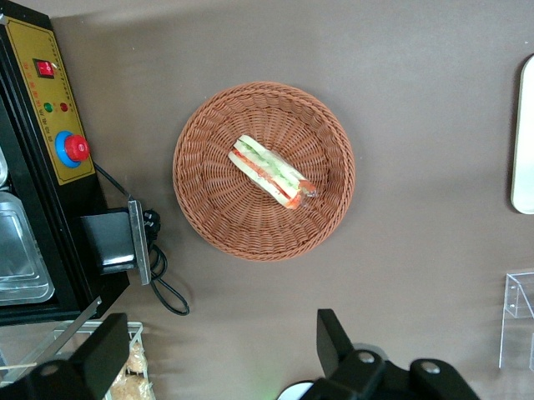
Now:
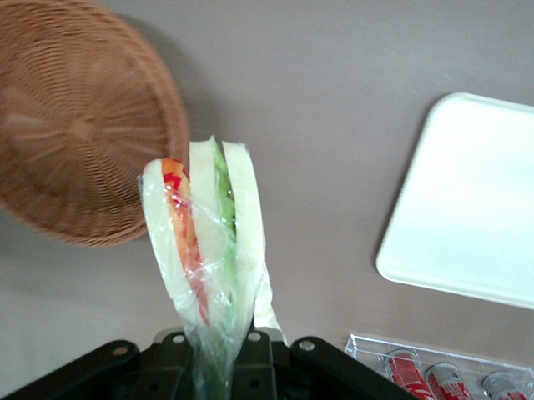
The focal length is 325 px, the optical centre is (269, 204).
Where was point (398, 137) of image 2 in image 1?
[500, 99]
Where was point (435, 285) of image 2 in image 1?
out of view
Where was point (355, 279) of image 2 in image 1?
[498, 223]
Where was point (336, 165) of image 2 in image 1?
[456, 137]
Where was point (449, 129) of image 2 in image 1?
out of view
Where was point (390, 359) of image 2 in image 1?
out of view
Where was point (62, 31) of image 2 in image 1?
[241, 110]
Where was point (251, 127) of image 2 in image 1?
[384, 130]
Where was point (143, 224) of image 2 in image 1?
[329, 227]
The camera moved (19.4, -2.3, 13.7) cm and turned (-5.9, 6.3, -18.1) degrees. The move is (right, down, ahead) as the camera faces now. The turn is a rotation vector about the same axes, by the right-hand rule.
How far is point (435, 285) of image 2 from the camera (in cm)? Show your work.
Match in image 1: out of view, so can't triangulate
Depth by eye ≈ 47.7 cm
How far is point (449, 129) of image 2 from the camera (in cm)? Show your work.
Match in image 1: out of view, so can't triangulate
Depth by eye ≈ 39.4 cm
